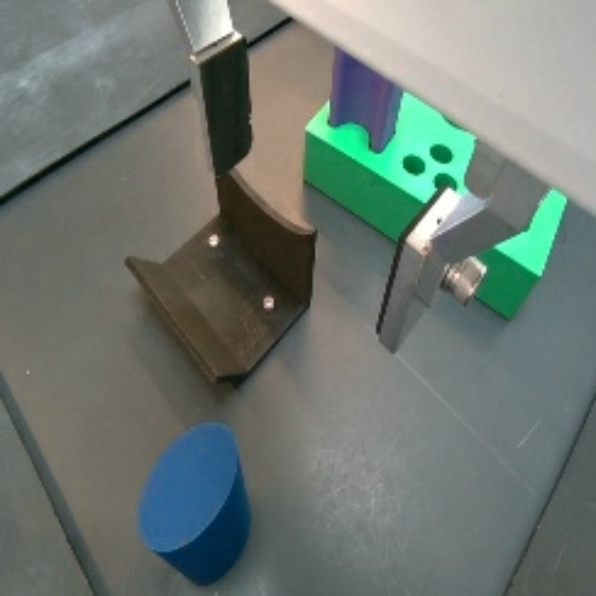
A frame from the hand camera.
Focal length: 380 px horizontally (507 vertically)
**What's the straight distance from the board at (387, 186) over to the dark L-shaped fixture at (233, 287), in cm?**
It comes to 16 centimeters.

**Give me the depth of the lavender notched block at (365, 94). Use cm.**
I'd say 36 centimeters.

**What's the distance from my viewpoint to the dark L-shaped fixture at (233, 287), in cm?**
34 centimeters or so.

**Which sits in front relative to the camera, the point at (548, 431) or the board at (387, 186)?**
Closer: the point at (548, 431)

